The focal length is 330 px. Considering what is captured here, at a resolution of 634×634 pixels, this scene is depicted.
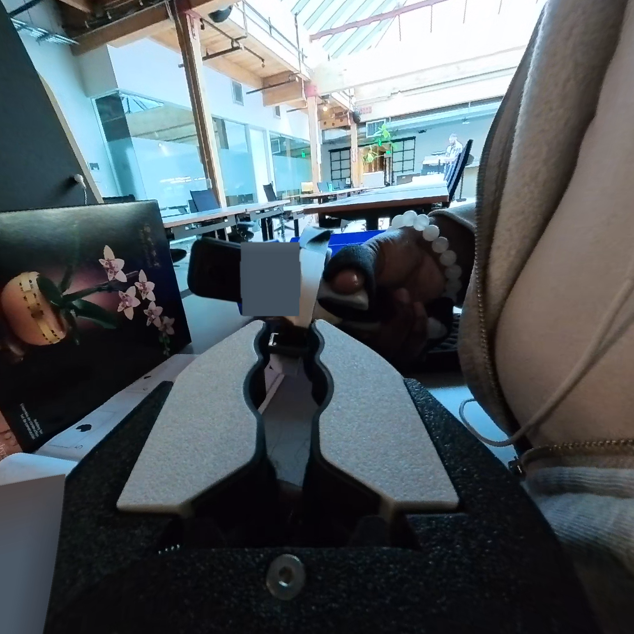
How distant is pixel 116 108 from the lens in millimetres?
4502

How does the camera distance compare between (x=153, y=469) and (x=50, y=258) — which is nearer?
(x=153, y=469)

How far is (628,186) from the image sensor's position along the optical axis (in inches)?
4.15

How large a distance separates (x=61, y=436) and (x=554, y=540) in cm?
35.2

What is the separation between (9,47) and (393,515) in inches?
24.09

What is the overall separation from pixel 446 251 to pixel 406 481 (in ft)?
0.65

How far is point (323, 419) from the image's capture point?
0.263 feet

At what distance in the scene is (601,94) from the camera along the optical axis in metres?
0.14

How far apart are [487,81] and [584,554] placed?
273.49 inches

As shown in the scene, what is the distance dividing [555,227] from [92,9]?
18.704 feet

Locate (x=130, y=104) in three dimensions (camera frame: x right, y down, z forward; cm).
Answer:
(-258.3, -286.5, 458.7)

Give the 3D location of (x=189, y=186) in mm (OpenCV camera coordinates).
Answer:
(-1898, -1878, 4893)

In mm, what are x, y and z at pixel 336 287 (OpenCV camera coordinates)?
(10, -15, 186)

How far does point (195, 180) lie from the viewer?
4.92 meters

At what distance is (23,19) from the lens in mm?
3570

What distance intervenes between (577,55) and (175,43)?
6080mm

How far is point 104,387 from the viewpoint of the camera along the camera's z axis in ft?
1.05

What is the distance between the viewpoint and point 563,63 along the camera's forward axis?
127 millimetres

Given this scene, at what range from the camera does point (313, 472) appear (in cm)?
7.2
